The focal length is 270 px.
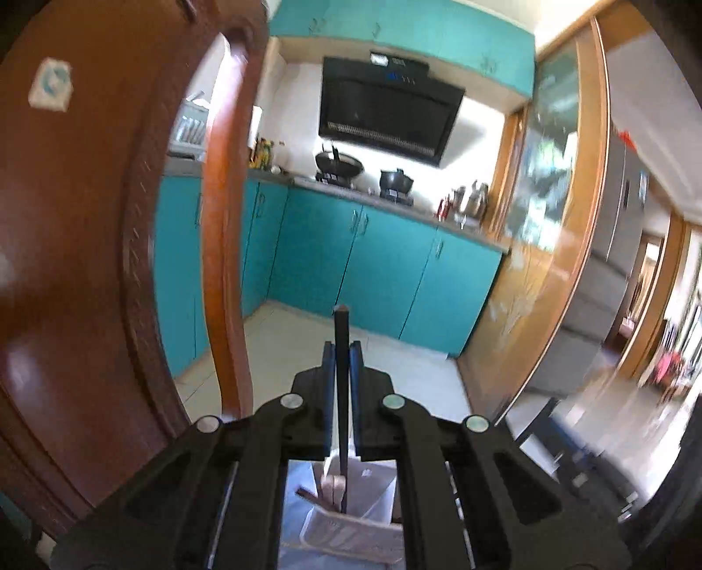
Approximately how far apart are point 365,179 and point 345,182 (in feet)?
0.766

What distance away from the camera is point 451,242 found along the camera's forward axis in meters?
1.275

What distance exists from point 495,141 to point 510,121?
204mm

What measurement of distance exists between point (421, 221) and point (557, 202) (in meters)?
0.691

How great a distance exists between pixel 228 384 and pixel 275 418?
0.202 meters

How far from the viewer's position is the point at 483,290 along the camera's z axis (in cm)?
132.7

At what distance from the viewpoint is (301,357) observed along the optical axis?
124.5cm

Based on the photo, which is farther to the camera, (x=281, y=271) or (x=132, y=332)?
(x=281, y=271)

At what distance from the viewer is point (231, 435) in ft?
0.223

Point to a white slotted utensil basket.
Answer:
(351, 529)

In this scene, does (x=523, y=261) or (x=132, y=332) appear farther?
(x=523, y=261)

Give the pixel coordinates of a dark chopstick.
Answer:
(341, 377)

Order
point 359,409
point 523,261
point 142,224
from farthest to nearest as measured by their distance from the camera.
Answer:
point 523,261 → point 142,224 → point 359,409

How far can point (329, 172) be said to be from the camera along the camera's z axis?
1.427 meters

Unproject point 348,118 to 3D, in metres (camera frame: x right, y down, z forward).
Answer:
(0.056, -1.040, 1.465)

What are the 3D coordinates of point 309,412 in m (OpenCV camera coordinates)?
(-0.010, 0.041, 0.079)

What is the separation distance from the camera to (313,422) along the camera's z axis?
76 mm

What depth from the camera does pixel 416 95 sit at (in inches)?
49.58

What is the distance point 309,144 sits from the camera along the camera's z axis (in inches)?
64.14
